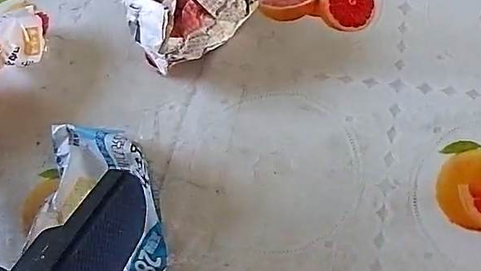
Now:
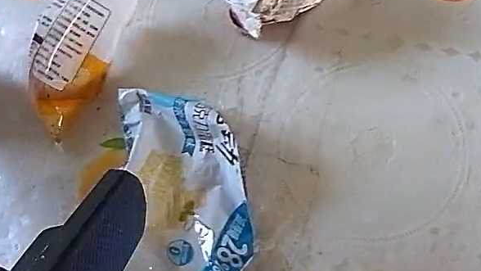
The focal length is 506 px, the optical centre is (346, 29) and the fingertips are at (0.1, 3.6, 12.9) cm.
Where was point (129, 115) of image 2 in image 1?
[61, 148]
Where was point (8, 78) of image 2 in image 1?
out of view
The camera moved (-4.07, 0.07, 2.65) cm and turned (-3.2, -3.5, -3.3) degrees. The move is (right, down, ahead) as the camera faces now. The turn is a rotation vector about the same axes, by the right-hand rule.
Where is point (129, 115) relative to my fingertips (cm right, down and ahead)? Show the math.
In image 1: (61, 148)
Lens distortion: too large to triangulate
Depth ≈ 23.3 cm
Right of the camera ≈ -10.8 cm
Down from the camera ≈ 4.3 cm
Offset = (right, down, depth) − fingertips = (-10.8, 4.3, 23.3) − (0.1, 3.6, 12.9) = (-10.9, 0.7, 10.4) cm
Would closing now pinch that exact spot? no
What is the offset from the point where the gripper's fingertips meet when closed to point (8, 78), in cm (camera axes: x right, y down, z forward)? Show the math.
In image 1: out of view, so can't triangulate
Depth ≈ 26.0 cm
Right of the camera ≈ -20.8 cm
Down from the camera ≈ 3.0 cm
Offset = (right, down, depth) − fingertips = (-20.8, 3.0, 26.0) − (0.1, 3.6, 12.9) = (-20.9, -0.6, 13.1) cm
Would closing now pinch that exact spot? no
